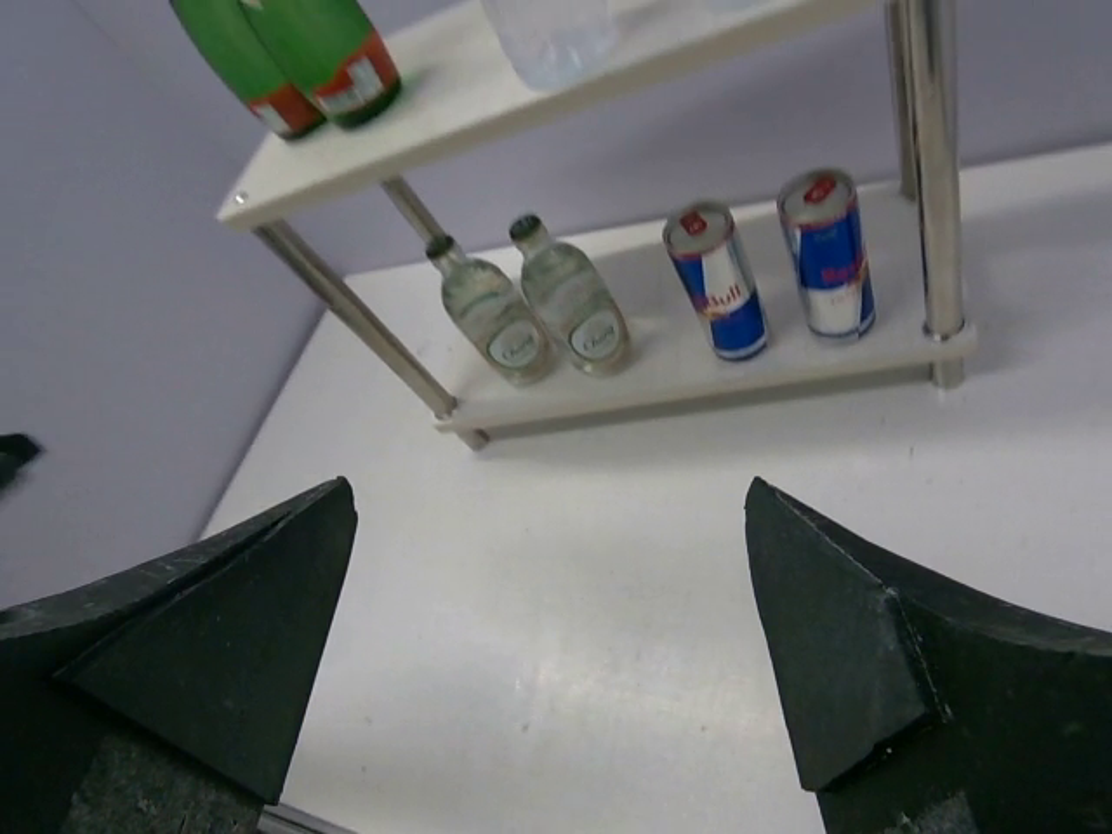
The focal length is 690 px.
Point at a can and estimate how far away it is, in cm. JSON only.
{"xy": [701, 233], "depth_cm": 49.1}
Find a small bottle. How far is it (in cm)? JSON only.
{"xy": [483, 304], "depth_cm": 59.7}
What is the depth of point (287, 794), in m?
0.611
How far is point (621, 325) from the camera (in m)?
0.606
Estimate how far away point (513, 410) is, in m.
0.668
